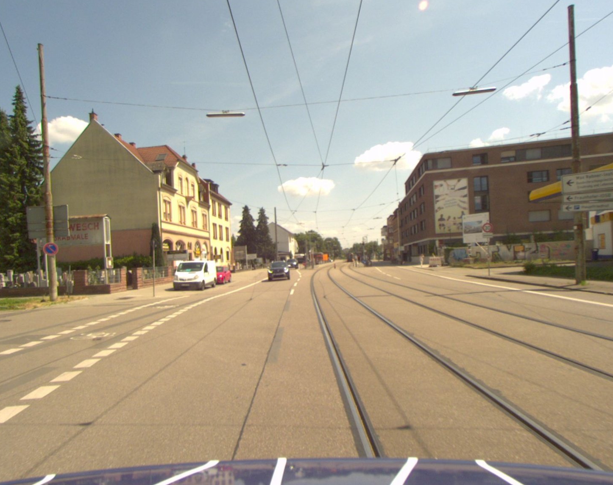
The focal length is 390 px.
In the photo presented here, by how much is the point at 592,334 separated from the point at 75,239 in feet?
78.2

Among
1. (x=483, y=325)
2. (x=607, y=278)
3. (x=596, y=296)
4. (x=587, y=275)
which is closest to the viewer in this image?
(x=483, y=325)

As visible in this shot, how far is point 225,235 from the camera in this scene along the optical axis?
59855 mm

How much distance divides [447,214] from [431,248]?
5.94 meters

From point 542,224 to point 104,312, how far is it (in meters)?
62.3

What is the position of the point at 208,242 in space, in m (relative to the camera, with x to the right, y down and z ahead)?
(-13.38, 0.04, 50.89)

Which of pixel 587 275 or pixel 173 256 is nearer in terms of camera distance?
pixel 587 275

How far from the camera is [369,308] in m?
12.7

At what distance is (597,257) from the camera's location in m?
30.6

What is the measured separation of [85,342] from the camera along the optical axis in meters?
8.34

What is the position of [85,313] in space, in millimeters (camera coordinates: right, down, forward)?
(-8174, 2624, 13548)

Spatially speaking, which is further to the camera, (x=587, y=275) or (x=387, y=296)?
(x=587, y=275)

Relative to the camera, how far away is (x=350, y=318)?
10837 mm

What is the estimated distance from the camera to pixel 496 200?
60973 millimetres

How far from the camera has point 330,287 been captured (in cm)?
2197

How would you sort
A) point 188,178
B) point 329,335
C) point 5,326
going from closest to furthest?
point 329,335, point 5,326, point 188,178

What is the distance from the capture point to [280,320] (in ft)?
35.3

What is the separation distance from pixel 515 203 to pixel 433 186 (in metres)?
12.0

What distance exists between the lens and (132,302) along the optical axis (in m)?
17.0

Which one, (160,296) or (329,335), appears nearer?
(329,335)

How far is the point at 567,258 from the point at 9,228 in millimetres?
50802

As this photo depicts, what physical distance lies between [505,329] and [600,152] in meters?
64.0

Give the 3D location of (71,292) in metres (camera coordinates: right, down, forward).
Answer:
(-14.23, 3.02, 22.15)
